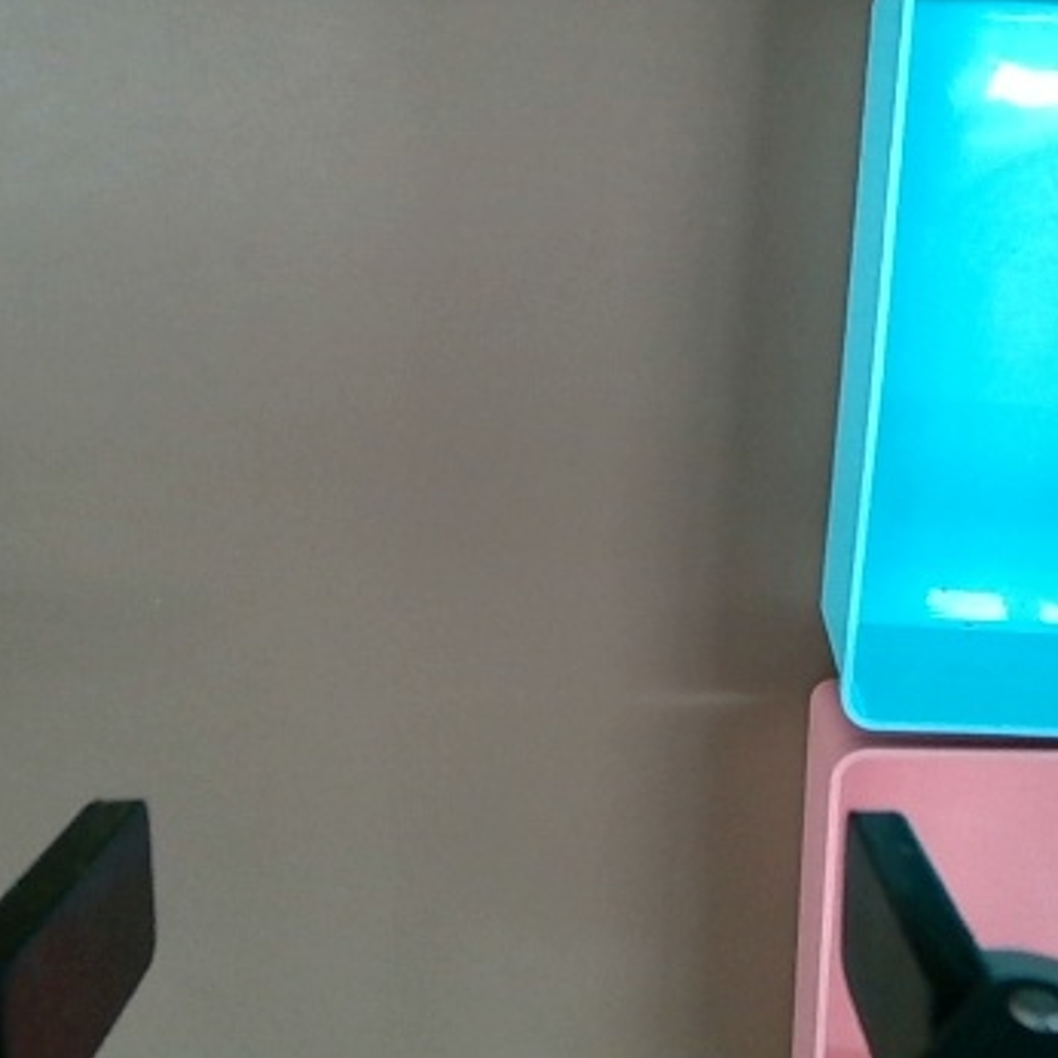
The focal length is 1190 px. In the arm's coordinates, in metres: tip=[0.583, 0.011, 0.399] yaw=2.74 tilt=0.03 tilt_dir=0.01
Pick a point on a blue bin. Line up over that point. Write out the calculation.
Blue bin: pixel (869, 276)
Going straight down, the gripper lands at: (576, 425)
Offset right in the picture ≈ 0.120 m
Offset up in the picture ≈ 0.070 m
Picture right, in the arm's axes = (cos(yaw), sin(yaw)) = (cos(2.74), sin(2.74)) = (-0.920, 0.391)
Picture up, in the arm's axes = (-sin(yaw), cos(yaw)) = (-0.391, -0.920)
Move = offset right × picture right + offset up × picture up = 0.120 × (-0.920, 0.391) + 0.070 × (-0.391, -0.920) = (-0.138, -0.017) m
Goal = tip + move = (0.583, 0.011) + (-0.138, -0.017) = (0.445, -0.006) m
Distance to move = √((-0.138)² + (-0.017)²) = 0.139 m
Lined up to begin with (within 0.02 m)? 0.139 ≥ 0.02, so no
